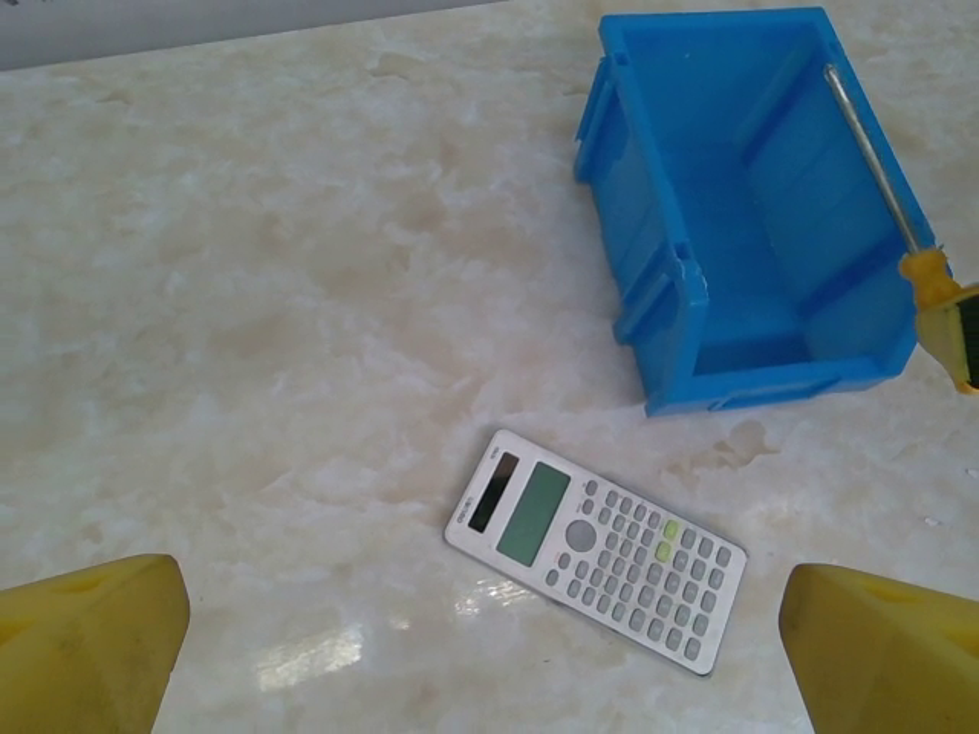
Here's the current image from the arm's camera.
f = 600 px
Q1. Determine where the silver shaft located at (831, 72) lies with respect to the gripper's fingertips, reporting x, y, z in mm with camera axes x forward, y right, z down.
A1. (285, 223, -225)

Q2. What is the camera-relative position of the calculator, in mm, with the axes x forward, y right, z down?
A2. (355, 55, 97)

